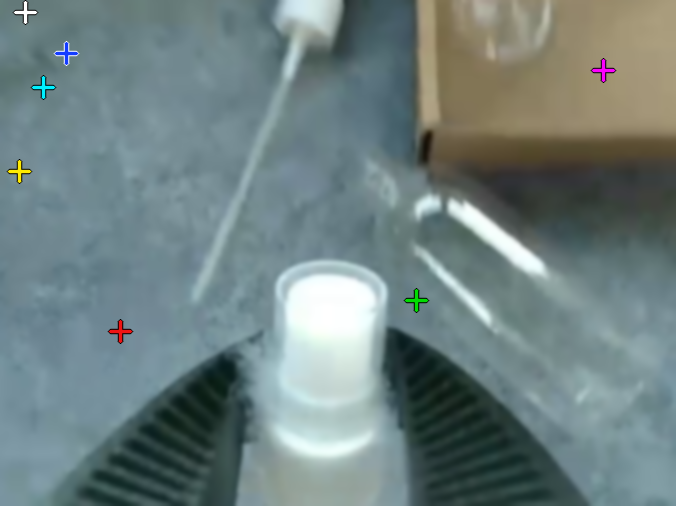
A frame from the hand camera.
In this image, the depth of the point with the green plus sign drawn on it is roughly 24.1 cm.
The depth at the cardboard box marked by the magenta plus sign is 24.7 cm.
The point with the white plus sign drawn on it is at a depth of 26.8 cm.
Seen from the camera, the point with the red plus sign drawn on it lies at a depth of 24.8 cm.
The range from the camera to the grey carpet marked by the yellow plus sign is 25.9 cm.
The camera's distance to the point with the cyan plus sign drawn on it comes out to 26.3 cm.
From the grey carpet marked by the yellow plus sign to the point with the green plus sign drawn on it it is 16.4 cm.
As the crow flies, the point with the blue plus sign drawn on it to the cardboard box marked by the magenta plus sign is 20.7 cm.
